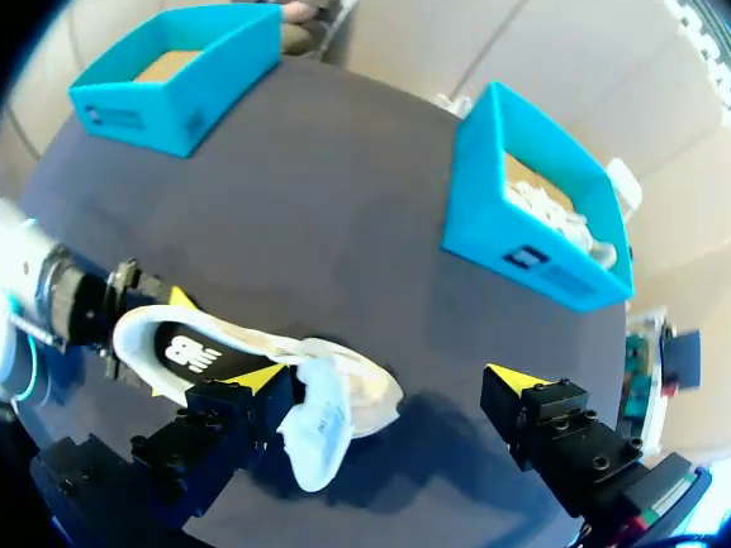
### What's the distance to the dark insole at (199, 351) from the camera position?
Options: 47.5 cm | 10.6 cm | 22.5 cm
22.5 cm

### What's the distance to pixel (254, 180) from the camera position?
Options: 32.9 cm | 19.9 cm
32.9 cm

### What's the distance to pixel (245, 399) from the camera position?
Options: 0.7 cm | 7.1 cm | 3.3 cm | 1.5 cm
7.1 cm

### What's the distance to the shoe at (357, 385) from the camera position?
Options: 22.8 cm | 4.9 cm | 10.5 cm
22.8 cm

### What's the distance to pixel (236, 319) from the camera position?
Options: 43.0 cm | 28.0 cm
28.0 cm

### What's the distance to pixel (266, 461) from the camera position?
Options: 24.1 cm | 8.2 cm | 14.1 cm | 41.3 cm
24.1 cm

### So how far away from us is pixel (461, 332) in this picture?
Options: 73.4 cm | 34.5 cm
34.5 cm

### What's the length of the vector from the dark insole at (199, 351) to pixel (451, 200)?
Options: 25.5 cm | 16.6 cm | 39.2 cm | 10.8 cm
39.2 cm

